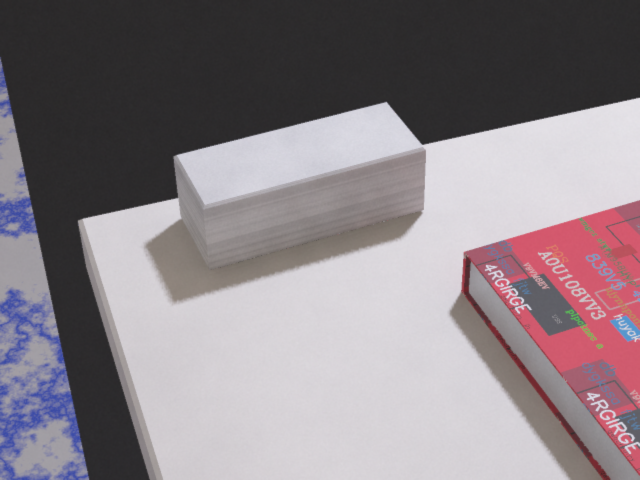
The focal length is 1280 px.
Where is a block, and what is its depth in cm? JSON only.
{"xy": [299, 184], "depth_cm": 50.9}
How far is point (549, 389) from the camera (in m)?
0.458
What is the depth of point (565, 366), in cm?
44.3
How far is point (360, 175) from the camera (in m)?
0.519
